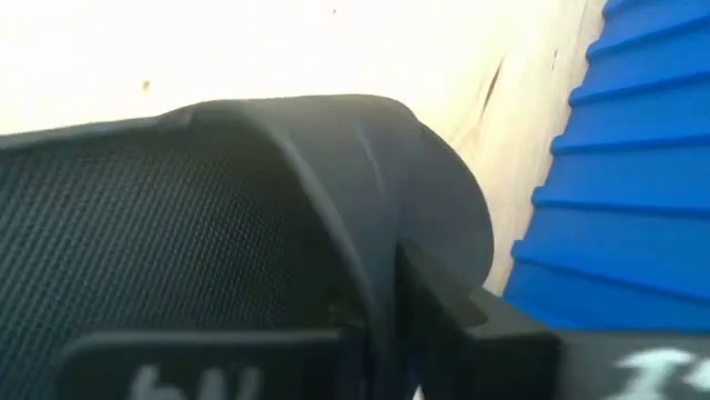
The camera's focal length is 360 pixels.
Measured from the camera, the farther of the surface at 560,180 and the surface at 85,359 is the surface at 560,180.
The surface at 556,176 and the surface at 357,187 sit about sixteen centimetres from each other.
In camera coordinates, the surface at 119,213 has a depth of eight centimetres.
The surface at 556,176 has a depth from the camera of twenty centimetres.
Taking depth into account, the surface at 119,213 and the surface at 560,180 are twenty centimetres apart.
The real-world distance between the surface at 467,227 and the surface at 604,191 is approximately eight centimetres.
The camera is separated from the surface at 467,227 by fifteen centimetres.
